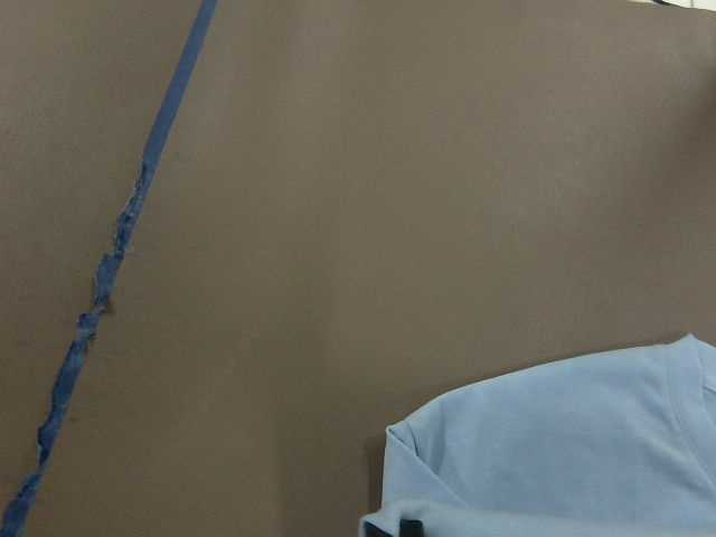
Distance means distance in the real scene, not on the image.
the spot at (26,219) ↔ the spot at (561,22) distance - 13.9 inches.
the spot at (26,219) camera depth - 10.8 inches.
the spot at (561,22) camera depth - 13.9 inches.
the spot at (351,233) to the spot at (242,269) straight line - 2.4 inches.
